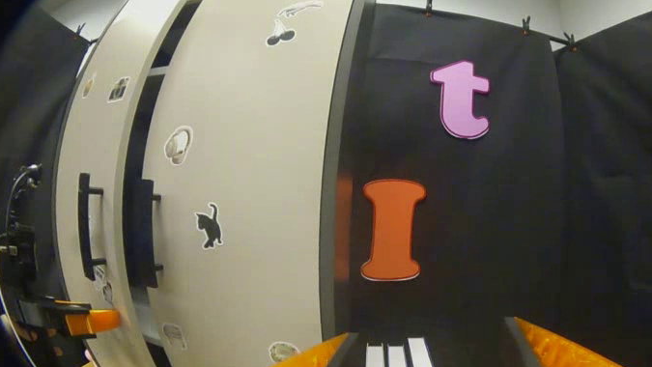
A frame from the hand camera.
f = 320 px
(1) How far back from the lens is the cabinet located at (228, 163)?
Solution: 36.6 centimeters.
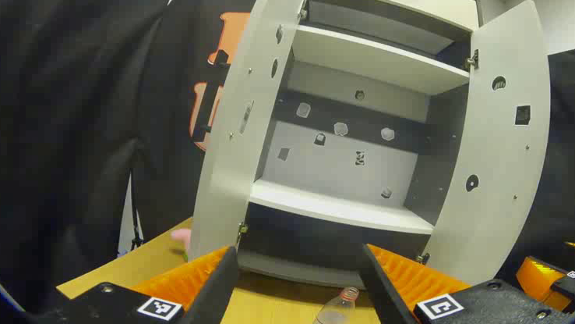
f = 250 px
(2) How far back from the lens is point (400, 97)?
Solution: 76.8 centimeters.
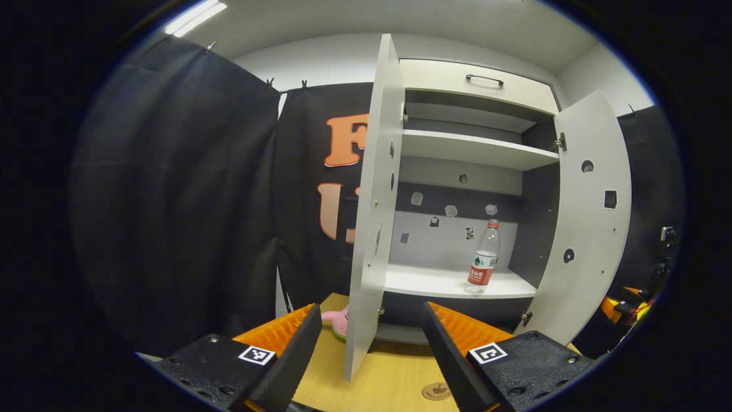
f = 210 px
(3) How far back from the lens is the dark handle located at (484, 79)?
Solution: 42.4 centimeters.
